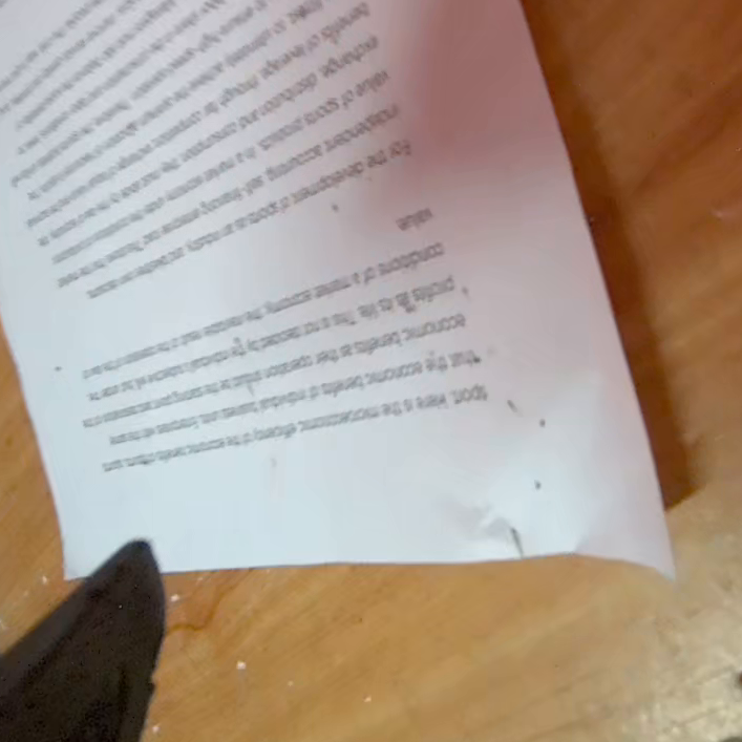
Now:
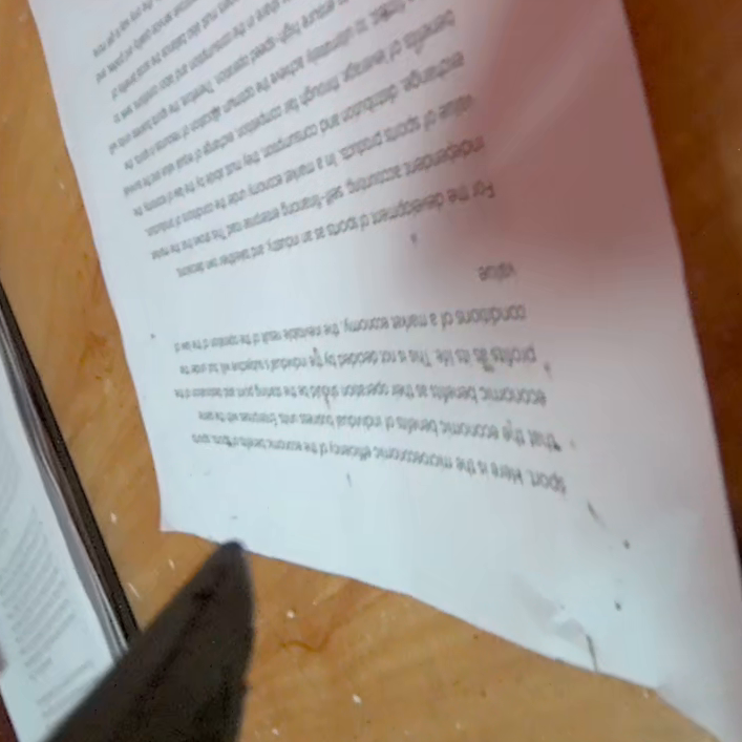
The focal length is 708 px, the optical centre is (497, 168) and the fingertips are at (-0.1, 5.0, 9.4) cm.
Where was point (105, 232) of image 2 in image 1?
[3, 268]
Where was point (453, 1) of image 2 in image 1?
out of view
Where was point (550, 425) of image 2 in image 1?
[470, 342]
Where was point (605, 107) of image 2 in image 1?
[506, 55]
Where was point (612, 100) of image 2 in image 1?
[511, 48]
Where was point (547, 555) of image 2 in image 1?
[472, 464]
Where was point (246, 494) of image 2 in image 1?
[160, 510]
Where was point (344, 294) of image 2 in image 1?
[267, 278]
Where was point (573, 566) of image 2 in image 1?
[496, 464]
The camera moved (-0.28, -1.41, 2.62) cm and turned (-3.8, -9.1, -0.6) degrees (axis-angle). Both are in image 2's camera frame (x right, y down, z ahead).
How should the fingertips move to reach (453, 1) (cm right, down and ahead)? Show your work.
Same point in image 1: out of view, so can't triangulate
Depth ≈ 11.3 cm
Right of the camera ≈ -0.7 cm
Down from the camera ≈ -2.5 cm
From the fingertips = (right, down, depth) - fingertips = (-0.7, -2.5, 11.3) - (-0.1, 5.0, 9.4) = (-0.6, -7.5, 1.9) cm
Between the fingers? no
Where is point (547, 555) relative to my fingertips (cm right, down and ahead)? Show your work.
Same point in image 1: (472, 464)
Lens distortion: small
Corrected for the turn = (472, 464) rotated by (3.8, 9.1, 0.6) degrees = (581, 412)
Shift in y = 412 - 555 = -143 px
Pixels from centre = 412 - 168 = 244 px
Depth = (focal length × move down - pixels from centre × move ahead) / shift = (708 × (-1.41) - 244 × 2.62) / (-143) = (-998.28 - 639.28) / (-143) = -1637.56 / (-143) = 11.5 cm
Right of the camera ≈ 0.8 cm
Down from the camera ≈ 5.9 cm
From the fingertips = (right, down, depth) - fingertips = (0.8, 5.9, 11.5) - (-0.1, 5.0, 9.4) = (0.9, 0.9, 2.1) cm
Between the fingers? maybe
